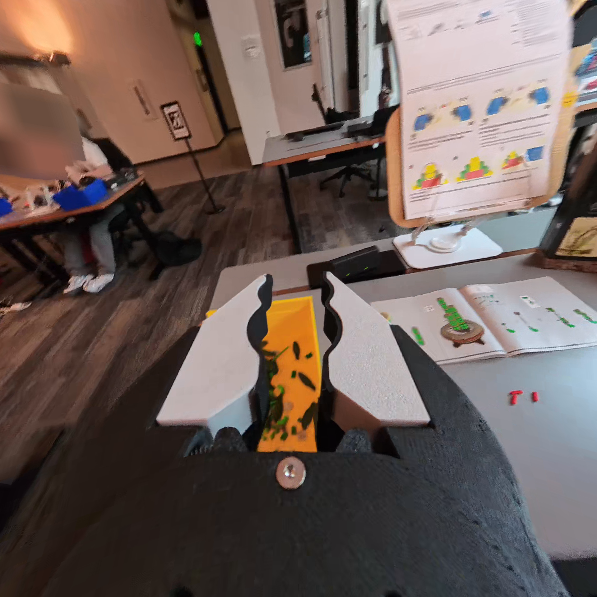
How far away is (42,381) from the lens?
1563 millimetres

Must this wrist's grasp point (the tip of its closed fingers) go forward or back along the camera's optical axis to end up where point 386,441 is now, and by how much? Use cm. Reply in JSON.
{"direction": "back", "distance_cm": 9.2}

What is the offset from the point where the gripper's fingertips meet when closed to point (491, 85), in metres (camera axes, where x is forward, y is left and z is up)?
(0.305, -0.353, 0.374)

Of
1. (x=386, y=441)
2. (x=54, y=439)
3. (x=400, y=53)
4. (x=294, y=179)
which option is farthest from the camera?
(x=294, y=179)

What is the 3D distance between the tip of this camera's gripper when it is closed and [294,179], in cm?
380.8

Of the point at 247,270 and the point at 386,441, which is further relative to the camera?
the point at 247,270

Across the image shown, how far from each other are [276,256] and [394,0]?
1.74m

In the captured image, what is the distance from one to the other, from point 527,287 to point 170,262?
2413 mm

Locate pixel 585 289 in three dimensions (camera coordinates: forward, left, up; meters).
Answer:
(0.502, -0.576, 0.019)

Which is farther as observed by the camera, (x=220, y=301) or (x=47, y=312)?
(x=47, y=312)

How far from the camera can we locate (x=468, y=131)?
48.5 centimetres

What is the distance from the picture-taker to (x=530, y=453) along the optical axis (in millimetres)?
330

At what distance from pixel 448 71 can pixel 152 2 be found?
22.897 feet

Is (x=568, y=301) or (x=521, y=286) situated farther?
(x=521, y=286)

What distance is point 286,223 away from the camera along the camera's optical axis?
8.540 ft

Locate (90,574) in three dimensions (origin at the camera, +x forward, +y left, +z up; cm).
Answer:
(3.9, 3.2, -4.3)

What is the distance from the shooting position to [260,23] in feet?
10.50

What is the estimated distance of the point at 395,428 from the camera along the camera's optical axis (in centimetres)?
6.2

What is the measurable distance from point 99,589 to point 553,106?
771 mm

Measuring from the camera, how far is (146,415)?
0.07m

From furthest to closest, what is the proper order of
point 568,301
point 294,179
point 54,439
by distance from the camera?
point 294,179 → point 54,439 → point 568,301

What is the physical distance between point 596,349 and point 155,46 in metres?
7.43

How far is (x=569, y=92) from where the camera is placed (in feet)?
1.50

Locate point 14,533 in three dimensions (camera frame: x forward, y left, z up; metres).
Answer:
(0.991, 1.123, -0.929)

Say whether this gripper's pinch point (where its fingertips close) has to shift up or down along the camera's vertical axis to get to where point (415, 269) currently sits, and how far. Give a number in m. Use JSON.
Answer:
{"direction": "up", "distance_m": 0.061}

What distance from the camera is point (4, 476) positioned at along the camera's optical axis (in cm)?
116.6

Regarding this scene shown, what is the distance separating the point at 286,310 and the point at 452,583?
461 mm
